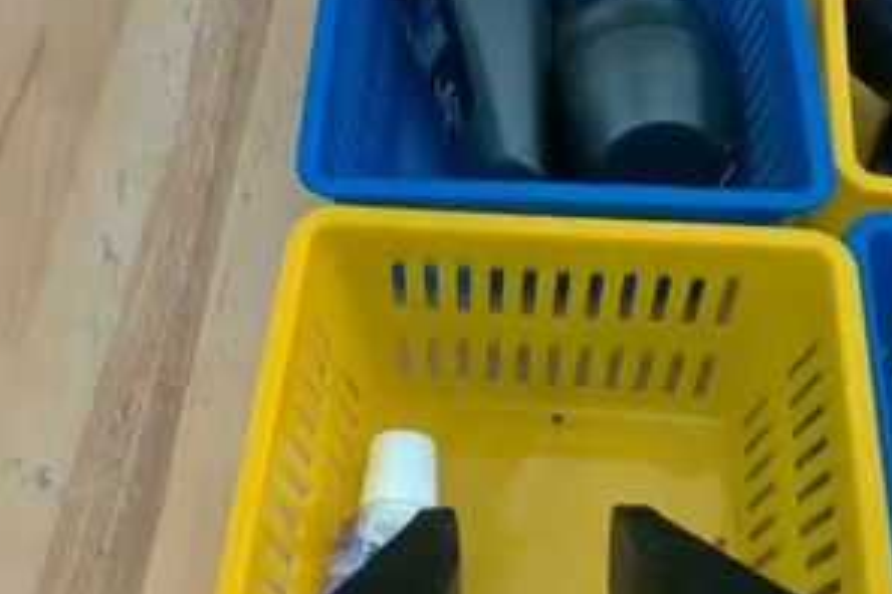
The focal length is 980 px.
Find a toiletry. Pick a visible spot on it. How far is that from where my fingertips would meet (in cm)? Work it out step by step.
Where the fingertips would meet: at (531, 547), depth ~ 10.9 cm
Toiletry: at (474, 10), depth ~ 24.8 cm
Ahead = object depth - fingertip depth = 24.8 - 10.9 = 13.9 cm
Right of the fingertips ~ -0.1 cm
Down from the fingertips ~ -11.3 cm
Distance = sqrt(ahead**2 + right**2 + down**2) = sqrt(13.9**2 + (-0.1)**2 + (-11.3)**2) = 17.9 cm
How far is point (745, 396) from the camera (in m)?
0.224
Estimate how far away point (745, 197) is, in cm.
19.9
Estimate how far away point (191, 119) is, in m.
0.288
